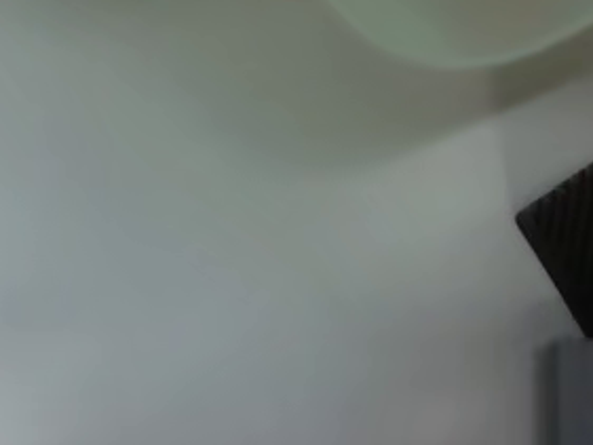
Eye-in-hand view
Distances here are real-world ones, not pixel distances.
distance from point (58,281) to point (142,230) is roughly 0.017 metres
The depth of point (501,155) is 0.242 metres.
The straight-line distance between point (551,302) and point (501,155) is 0.028 metres.
